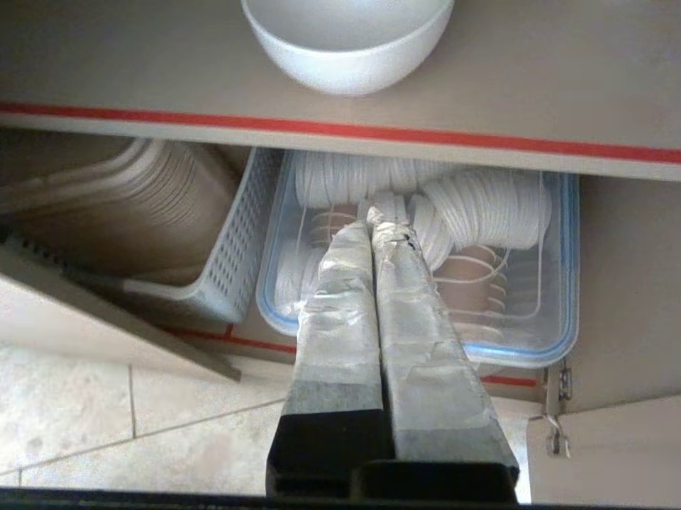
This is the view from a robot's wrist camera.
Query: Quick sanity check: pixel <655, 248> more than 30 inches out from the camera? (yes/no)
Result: no
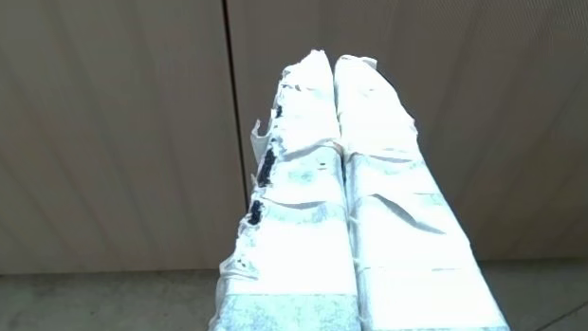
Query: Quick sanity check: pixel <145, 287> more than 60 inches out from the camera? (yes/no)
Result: no
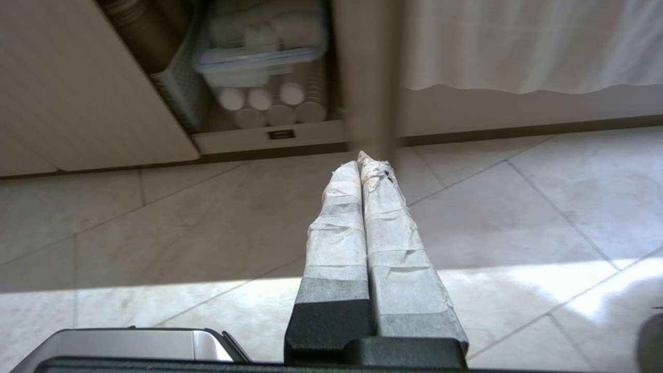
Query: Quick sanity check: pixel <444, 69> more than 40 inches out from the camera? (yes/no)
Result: no
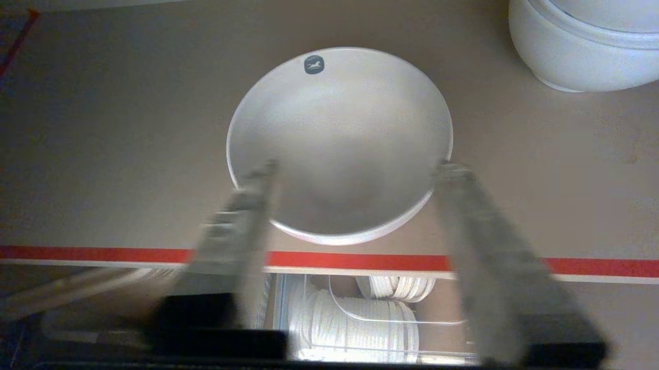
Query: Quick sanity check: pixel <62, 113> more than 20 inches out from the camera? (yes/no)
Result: no
